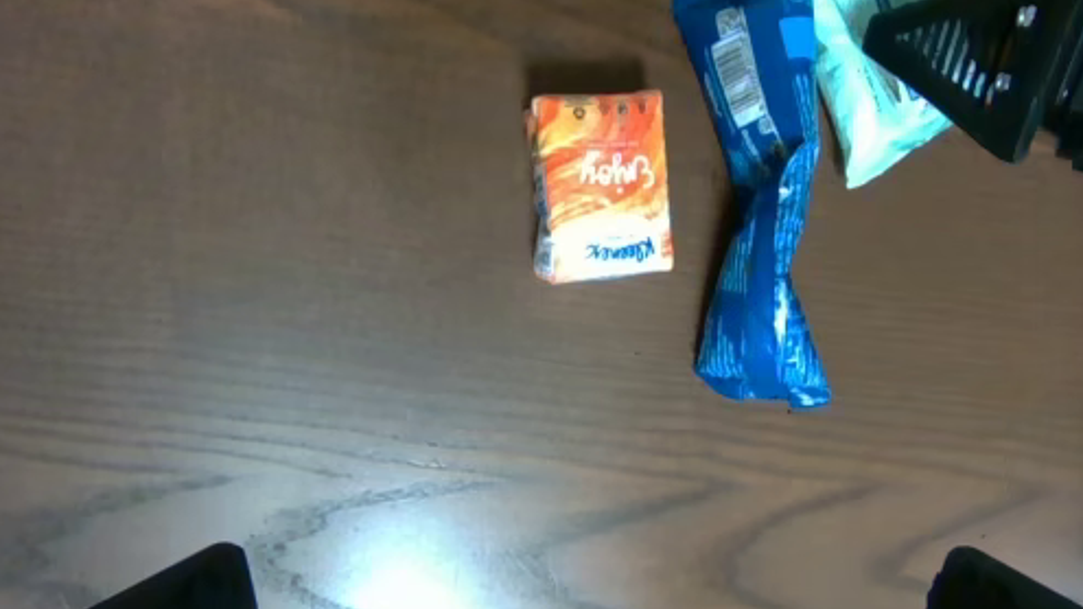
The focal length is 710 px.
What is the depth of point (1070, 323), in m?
0.39
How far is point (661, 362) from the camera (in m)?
0.33
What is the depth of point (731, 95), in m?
0.30
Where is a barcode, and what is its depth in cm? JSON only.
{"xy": [736, 62], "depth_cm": 29.0}
